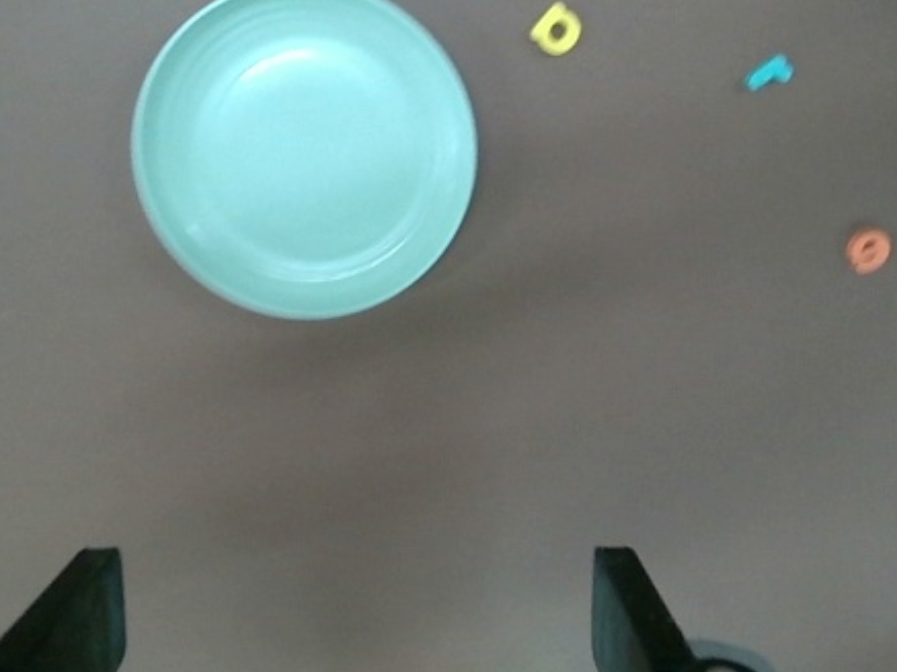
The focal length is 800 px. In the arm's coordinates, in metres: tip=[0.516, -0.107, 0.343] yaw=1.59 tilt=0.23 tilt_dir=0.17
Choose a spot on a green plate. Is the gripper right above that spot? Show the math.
Green plate: at (306, 132)
Where the gripper would land: (372, 193)
Gap right in the picture ≈ -0.038 m
Gap up in the picture ≈ 0.039 m
Picture right, in the arm's axes = (cos(yaw), sin(yaw)) = (cos(1.59), sin(1.59)) = (-0.019, 1.000)
Picture up, in the arm's axes = (-sin(yaw), cos(yaw)) = (-1.000, -0.019)
Move = gap right × picture right + gap up × picture up = -0.038 × (-0.019, 1.000) + 0.039 × (-1.000, -0.019) = (-0.038, -0.039) m
Goal = tip + move = (0.516, -0.107) + (-0.038, -0.039) = (0.478, -0.146) m
Distance to move = √((-0.038)² + (-0.039)²) = 0.054 m
Lined up (within 0.02 m)? 0.054 ≥ 0.02, so no
